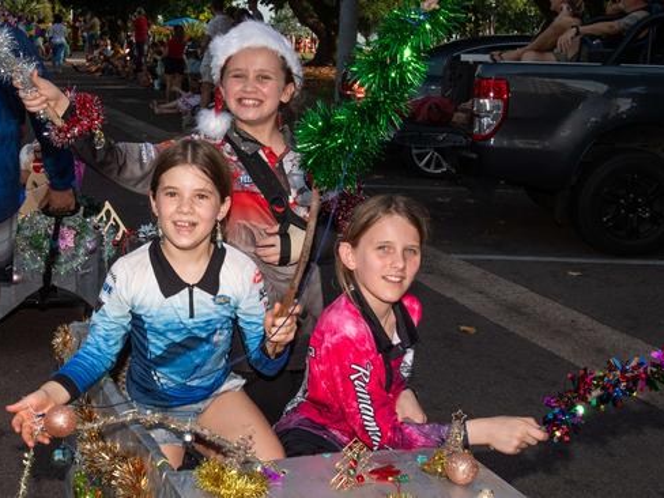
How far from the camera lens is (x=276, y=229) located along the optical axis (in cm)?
376

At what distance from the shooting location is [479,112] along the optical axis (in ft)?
30.7

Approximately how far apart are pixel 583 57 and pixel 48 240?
5.94 metres

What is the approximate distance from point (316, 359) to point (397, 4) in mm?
1094

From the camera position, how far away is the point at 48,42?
4828 centimetres

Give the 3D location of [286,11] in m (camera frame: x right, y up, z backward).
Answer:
(-2.32, 12.11, -55.90)

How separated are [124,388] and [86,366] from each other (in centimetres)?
49

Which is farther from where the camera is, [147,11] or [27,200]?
[147,11]

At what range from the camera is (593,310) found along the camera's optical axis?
25.4 feet

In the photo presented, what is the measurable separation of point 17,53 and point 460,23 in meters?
2.27

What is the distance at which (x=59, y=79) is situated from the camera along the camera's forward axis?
37042mm

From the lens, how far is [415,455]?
2918mm

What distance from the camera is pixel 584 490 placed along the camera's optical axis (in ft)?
16.0

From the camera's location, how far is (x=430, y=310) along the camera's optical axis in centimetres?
755

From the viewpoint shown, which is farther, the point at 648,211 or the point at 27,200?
the point at 648,211

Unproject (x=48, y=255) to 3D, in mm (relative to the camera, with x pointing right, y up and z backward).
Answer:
(-1621, -35, -6233)

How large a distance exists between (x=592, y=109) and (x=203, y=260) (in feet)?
21.1

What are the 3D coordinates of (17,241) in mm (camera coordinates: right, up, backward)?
(-1811, 43, -6268)

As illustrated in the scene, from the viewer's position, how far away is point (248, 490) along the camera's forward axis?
2.55 m

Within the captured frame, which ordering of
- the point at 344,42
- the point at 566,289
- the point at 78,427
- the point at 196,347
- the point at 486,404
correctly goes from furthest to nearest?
the point at 344,42, the point at 566,289, the point at 486,404, the point at 196,347, the point at 78,427

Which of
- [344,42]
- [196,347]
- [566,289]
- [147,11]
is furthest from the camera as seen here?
[147,11]

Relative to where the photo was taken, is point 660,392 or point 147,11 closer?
point 660,392

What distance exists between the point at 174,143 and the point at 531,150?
6.10 meters
